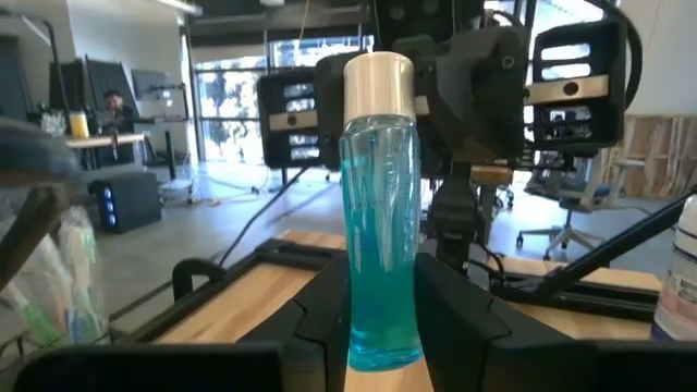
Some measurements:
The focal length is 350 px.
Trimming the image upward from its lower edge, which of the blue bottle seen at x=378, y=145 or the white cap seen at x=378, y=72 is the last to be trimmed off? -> the white cap
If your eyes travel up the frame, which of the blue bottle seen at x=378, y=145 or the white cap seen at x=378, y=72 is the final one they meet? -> the white cap
